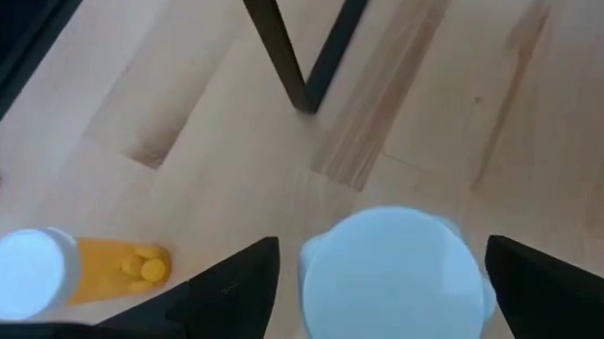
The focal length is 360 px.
Operator: How much distance separates the camera from the white cap at pixel (36,257)?
Robot: About 10.0 centimeters.
Operator: You're trying to reach the white cap at pixel (36,257). Move left or right?
Robot: Hmm, left.
